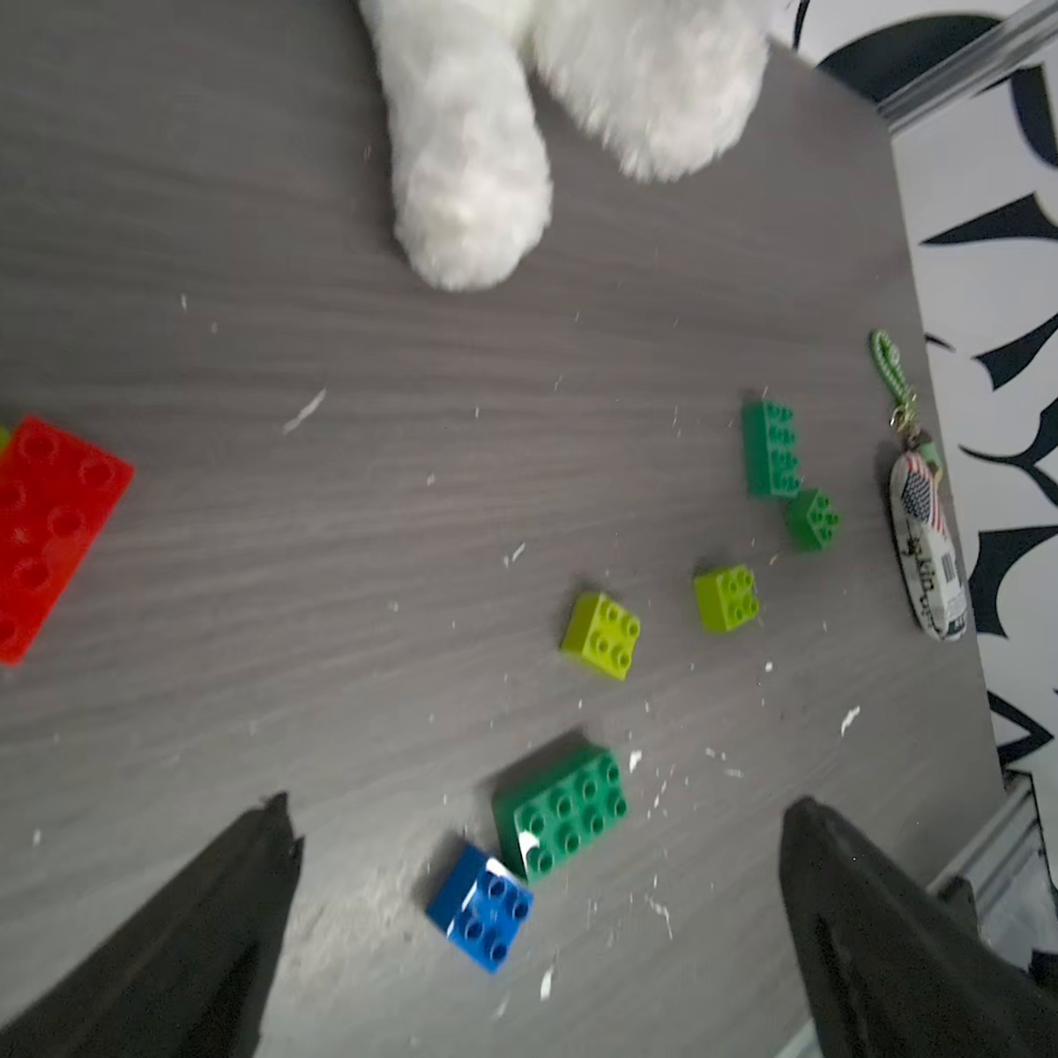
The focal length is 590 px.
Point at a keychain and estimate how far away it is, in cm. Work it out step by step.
Location: (913, 487)
Endpoints: (891, 340), (943, 639)
Apparent size = sqrt((943 - 891)**2 + (639 - 340)**2) = 303 px
Real size ~ 27.8 cm
Depth = focal length * real size / apparent size = 590 * 27.8 / 303 = 54.1 cm
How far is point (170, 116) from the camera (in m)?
0.232
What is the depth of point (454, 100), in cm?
24.0
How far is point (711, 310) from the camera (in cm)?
43.1
